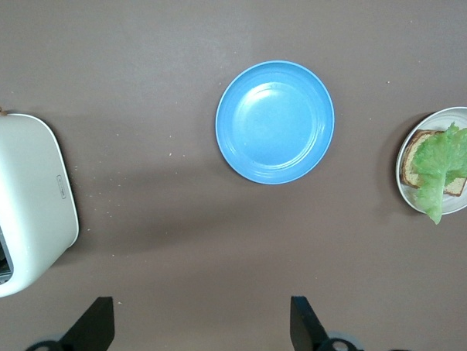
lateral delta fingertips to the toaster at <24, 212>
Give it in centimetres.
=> Left 23.2 centimetres.
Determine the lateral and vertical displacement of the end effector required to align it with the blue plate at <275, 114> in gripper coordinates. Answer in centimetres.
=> Right 9.9 centimetres, up 15.7 centimetres.
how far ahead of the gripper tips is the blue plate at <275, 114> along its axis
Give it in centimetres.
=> About 35.0 centimetres.
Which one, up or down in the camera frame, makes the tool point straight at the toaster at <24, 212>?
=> Up.
